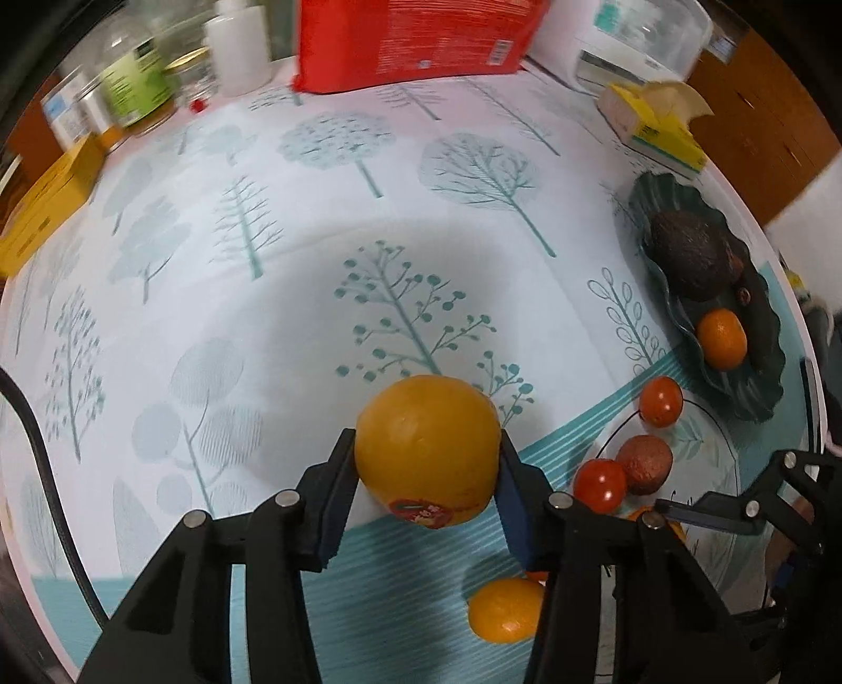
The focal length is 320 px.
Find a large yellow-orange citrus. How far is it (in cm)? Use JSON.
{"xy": [428, 435], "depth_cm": 8.5}
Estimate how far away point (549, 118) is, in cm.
23.8
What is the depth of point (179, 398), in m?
0.12
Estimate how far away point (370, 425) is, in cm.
9.1
